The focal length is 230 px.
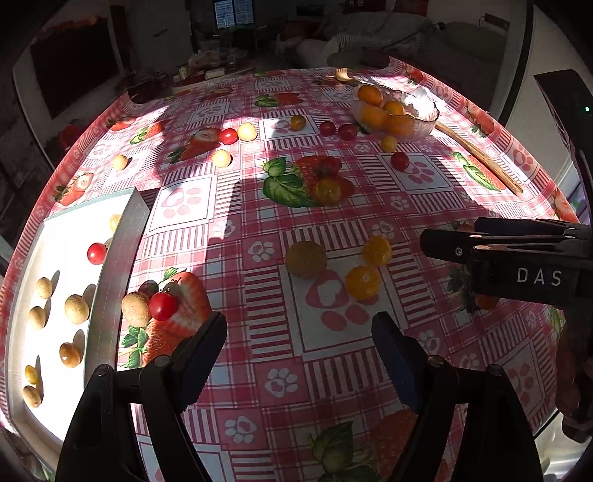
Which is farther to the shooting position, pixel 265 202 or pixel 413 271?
pixel 265 202

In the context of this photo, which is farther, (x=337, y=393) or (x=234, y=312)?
(x=234, y=312)

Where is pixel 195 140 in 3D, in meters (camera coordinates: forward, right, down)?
(0.266, -0.142, -0.156)

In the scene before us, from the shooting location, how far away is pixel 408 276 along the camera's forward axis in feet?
0.50

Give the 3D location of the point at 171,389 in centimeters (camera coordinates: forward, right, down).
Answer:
(6.0, -4.4, 4.7)

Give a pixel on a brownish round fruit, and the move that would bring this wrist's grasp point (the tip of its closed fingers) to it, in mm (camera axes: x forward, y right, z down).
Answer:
[306, 260], offset (9, 5, -31)

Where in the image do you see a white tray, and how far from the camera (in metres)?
(126, 230), 0.155 metres

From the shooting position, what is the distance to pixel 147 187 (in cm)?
22.1

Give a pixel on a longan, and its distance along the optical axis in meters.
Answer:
(136, 309), 0.122 meters

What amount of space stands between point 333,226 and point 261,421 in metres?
0.15

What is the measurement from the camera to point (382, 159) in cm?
22.8

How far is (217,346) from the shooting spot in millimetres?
96

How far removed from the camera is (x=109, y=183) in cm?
23.9

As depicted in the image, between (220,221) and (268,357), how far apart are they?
0.384 ft

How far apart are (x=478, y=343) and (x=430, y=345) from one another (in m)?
0.04

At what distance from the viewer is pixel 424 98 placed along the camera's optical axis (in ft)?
0.92

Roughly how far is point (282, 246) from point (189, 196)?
0.12 meters

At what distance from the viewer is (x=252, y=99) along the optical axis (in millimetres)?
347

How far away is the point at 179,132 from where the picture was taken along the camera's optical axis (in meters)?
0.29

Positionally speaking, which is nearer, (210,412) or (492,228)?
(210,412)

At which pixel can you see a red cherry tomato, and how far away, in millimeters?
(162, 306), 129 millimeters
